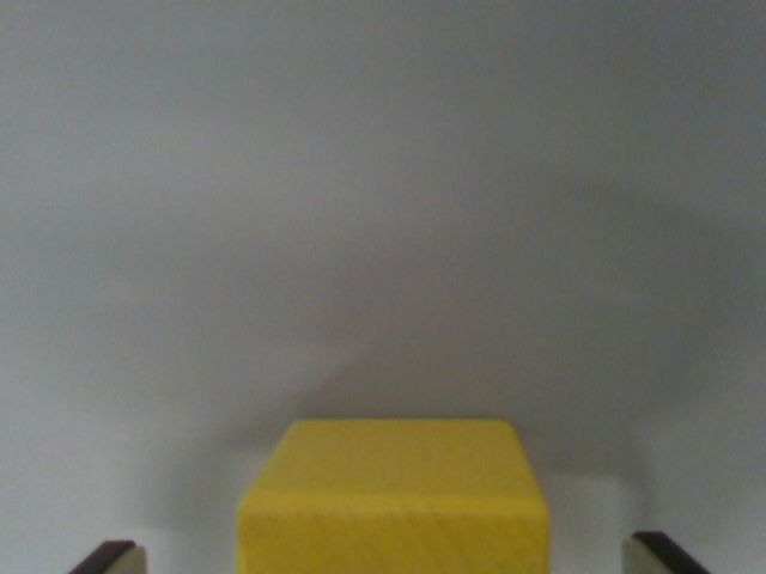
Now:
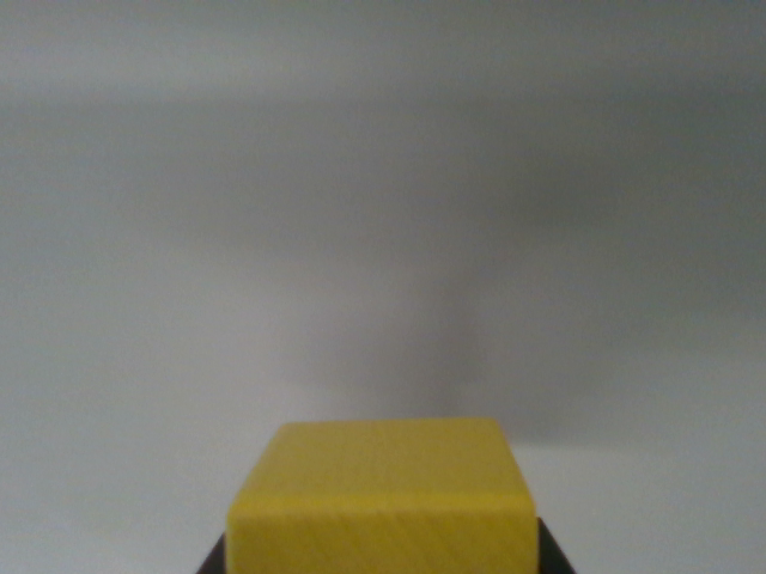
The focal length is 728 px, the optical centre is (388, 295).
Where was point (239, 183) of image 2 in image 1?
[173, 85]
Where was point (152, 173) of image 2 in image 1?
[59, 73]
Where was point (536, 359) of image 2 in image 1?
[563, 317]
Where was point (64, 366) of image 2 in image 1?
out of view
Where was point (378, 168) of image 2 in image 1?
[356, 63]
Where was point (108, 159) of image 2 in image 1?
[2, 55]
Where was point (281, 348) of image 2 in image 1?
[230, 304]
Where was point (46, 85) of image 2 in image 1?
out of view
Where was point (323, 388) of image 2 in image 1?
[285, 355]
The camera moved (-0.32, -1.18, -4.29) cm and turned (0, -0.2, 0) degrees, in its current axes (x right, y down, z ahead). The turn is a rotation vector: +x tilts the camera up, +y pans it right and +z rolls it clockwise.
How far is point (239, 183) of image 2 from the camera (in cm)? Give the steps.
Same point in image 1: (173, 85)
Lens distortion: small
Corrected for the turn = (173, 85) rotated by (0, 0.2, 0) degrees = (176, 85)
Disparity in y = 85 - 183 = -98 px
Pixels from centre = 85 - 295 = -210 px
Depth = (focal length · move down - pixels from centre · move ahead) / disparity = (728 · (-1.18) - (-210) · (-4.29)) / (-98) = (-859.04 - 900.9) / (-98) = -1759.94 / (-98) = 18.0 cm
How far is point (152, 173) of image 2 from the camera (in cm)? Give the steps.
Same point in image 1: (59, 73)
Lens distortion: small
Corrected for the turn = (59, 73) rotated by (0, 0.2, 0) degrees = (62, 73)
Disparity in y = 73 - 173 = -100 px
Pixels from centre = 73 - 295 = -222 px
Depth = (focal length · move down - pixels from centre · move ahead) / disparity = (728 · (-1.18) - (-222) · (-4.29)) / (-100) = (-859.04 - 952.38) / (-100) = -1811.42 / (-100) = 18.1 cm
